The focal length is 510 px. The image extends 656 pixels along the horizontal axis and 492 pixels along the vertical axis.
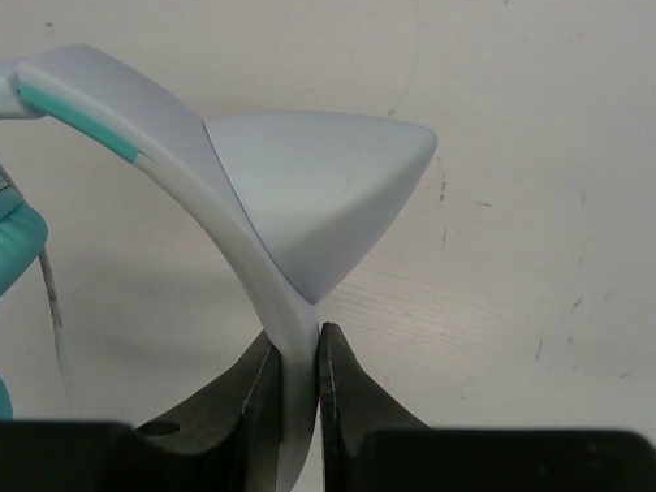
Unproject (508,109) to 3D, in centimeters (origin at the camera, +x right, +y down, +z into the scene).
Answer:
(13.7, -10.3, 39.3)

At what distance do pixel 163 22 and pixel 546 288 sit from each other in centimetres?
34.7

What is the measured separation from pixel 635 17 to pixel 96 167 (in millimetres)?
431

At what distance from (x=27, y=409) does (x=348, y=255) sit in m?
0.324

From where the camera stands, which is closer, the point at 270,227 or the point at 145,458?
the point at 145,458

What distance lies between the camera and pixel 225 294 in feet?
1.175

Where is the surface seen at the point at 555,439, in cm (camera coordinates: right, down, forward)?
(1.5, 1.3, 3.4)

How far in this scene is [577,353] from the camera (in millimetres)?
360

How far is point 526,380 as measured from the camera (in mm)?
354

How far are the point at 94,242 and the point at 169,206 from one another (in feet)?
0.194

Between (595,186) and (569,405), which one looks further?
(595,186)

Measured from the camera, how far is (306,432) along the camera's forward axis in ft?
0.416

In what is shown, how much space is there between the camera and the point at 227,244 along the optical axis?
0.104 metres

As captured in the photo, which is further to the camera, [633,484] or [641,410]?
[641,410]

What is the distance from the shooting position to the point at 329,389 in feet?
0.314

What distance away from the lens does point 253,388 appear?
95 millimetres

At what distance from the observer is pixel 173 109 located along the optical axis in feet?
0.352

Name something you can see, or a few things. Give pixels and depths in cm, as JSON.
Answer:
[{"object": "pale headband", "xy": [155, 116], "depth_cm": 10.2}]
